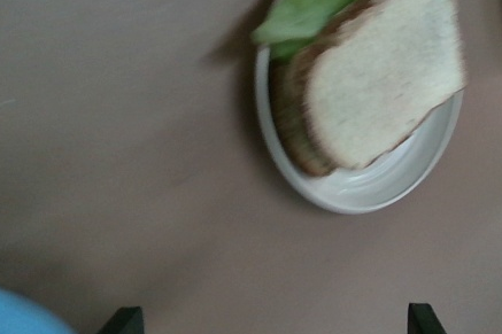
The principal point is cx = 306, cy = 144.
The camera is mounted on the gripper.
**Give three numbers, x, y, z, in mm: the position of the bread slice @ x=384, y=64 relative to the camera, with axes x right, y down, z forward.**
(51, -53, 294)

